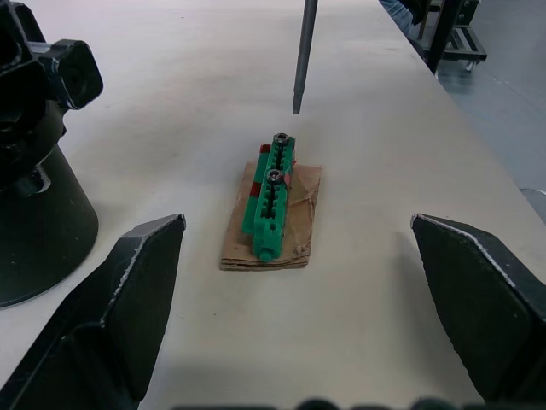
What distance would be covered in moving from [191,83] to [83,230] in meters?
0.118

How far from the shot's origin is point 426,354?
3.35 inches

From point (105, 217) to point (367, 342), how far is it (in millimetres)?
96

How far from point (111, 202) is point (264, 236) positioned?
2.60 inches

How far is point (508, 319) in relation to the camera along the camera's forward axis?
6.1 cm

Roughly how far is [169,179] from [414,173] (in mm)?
96

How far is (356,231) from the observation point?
0.370 ft

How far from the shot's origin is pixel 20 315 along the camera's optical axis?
9.4 cm

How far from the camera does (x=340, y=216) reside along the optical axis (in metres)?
0.118

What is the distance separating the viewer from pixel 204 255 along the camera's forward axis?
0.108 m

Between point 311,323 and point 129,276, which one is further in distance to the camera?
point 311,323

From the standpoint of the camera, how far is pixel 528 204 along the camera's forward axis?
12.0 centimetres

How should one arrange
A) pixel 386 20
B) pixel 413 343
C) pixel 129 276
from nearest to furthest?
pixel 129 276 → pixel 413 343 → pixel 386 20

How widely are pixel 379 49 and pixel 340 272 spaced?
18.3cm

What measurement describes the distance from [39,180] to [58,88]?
0.081 ft

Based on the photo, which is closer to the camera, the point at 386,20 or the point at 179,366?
the point at 179,366

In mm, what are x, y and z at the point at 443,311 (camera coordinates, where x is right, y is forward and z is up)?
(41, 81, -26)

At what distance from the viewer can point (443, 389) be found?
79 millimetres

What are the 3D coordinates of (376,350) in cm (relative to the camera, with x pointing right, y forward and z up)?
(2.7, 8.6, -3.7)

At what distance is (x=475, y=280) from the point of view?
0.228 feet

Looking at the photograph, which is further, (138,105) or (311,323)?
(138,105)

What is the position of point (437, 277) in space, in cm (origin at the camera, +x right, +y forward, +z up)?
(4.1, 8.4, -1.8)

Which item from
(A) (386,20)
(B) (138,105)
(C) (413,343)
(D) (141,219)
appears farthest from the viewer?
(A) (386,20)
